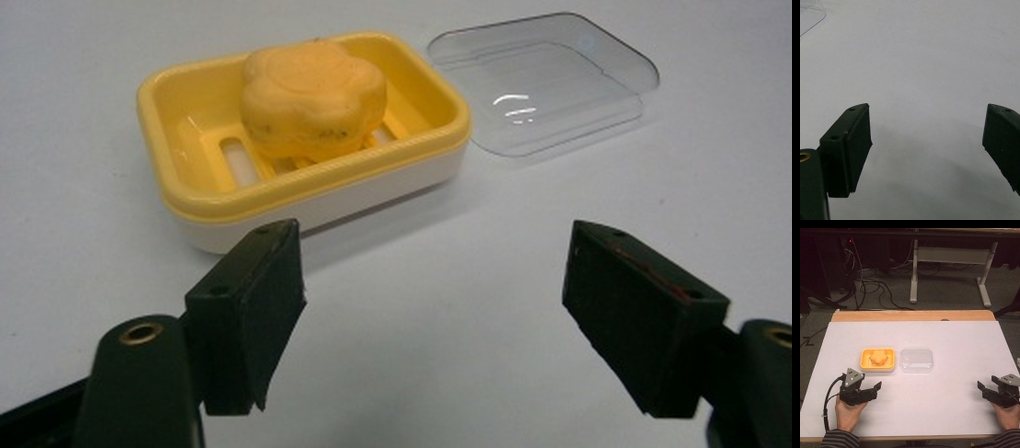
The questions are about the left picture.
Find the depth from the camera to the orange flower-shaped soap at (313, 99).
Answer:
Around 0.158m.
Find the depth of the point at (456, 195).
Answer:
Around 0.194m.
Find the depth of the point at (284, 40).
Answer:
Around 0.271m.
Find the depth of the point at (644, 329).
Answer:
Around 0.073m.
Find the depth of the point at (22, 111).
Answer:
Around 0.204m.
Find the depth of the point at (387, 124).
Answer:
Around 0.208m.
